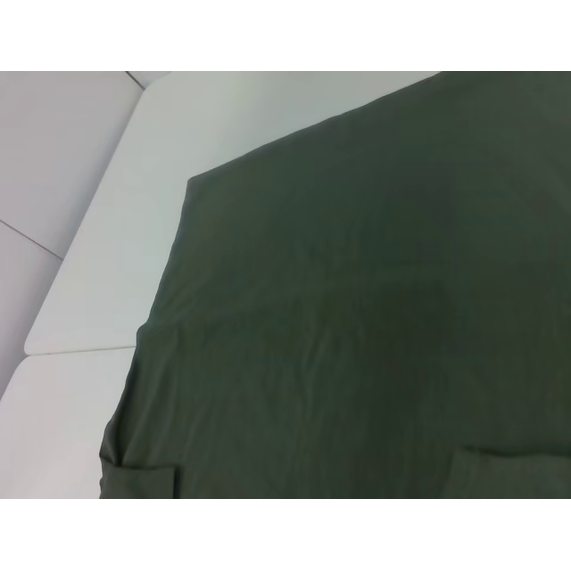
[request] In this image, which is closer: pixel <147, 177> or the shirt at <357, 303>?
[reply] The shirt at <357, 303>
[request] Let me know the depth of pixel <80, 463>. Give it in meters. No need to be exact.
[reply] Approx. 0.61m
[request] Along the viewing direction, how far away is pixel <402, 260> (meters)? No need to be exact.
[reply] Approx. 0.48m
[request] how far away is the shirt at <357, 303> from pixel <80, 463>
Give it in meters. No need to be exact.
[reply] Approx. 0.37m
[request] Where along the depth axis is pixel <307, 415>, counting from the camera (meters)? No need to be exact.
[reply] Approx. 0.46m
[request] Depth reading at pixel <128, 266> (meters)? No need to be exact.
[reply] Approx. 0.78m
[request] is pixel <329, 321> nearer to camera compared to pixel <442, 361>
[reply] No
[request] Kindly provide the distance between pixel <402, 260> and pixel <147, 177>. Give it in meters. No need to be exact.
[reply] Approx. 0.55m
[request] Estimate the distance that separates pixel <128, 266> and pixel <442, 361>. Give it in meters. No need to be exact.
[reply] Approx. 0.51m
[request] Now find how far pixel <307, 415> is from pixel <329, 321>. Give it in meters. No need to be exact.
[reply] Approx. 0.09m
